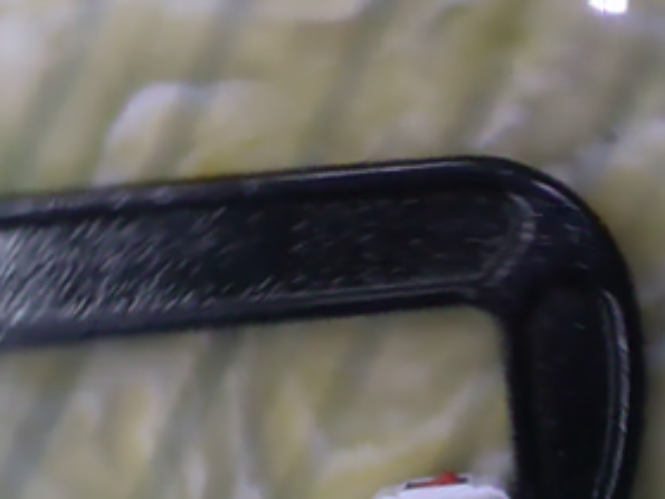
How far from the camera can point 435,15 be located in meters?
0.328

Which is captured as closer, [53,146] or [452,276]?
[452,276]

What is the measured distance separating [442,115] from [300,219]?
54mm

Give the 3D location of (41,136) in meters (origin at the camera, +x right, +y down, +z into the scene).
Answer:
(-0.088, -0.034, 0.345)

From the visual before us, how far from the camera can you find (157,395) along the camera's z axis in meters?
0.339

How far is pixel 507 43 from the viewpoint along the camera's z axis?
0.325 m

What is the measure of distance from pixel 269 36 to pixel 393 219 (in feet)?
0.229

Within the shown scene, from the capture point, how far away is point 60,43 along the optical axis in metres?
0.344

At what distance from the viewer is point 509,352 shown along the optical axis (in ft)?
1.014

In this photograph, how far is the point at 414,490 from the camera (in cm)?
31.1

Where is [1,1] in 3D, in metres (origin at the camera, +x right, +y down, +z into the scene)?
(-0.100, -0.076, 0.347)

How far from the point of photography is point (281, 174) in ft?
1.055

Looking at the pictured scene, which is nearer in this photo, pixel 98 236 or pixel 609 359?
pixel 609 359

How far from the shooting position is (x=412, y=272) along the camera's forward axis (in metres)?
0.315

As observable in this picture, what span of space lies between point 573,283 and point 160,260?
122 millimetres

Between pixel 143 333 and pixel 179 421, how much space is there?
0.100 feet

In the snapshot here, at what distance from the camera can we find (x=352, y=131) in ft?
1.087

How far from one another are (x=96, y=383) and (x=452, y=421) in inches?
4.36

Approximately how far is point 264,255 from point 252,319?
0.064 ft

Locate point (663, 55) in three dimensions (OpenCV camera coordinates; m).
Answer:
(0.100, -0.059, 0.319)

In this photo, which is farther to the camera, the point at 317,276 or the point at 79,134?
the point at 79,134
